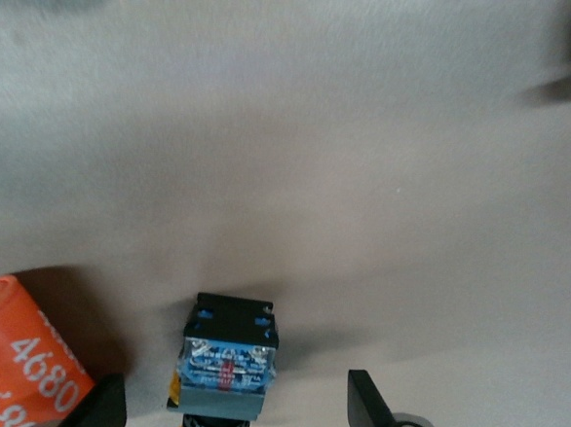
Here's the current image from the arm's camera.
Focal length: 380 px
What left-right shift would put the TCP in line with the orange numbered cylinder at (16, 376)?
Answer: 0.076 meters to the left
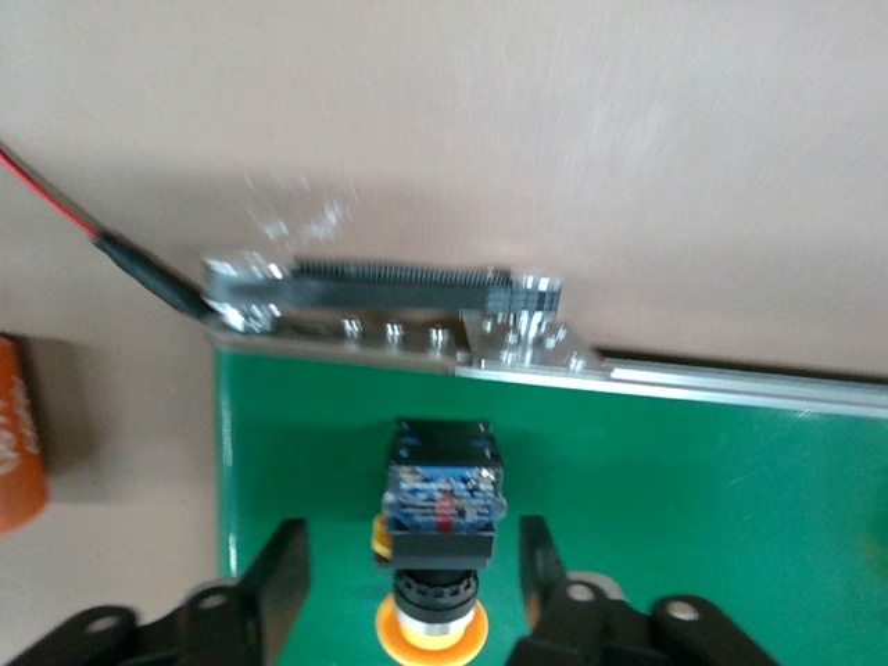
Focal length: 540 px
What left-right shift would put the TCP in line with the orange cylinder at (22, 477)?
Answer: 0.170 meters to the left
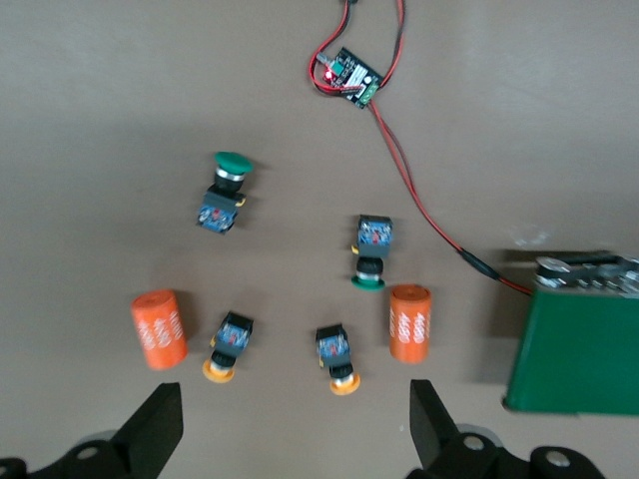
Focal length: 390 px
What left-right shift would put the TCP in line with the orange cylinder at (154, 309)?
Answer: 0.176 meters to the left
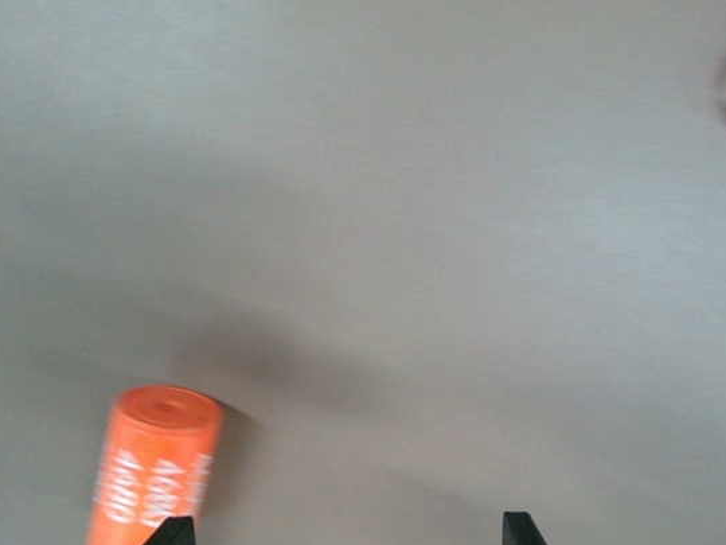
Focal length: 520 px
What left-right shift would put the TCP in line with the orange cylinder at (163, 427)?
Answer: 0.088 meters to the left
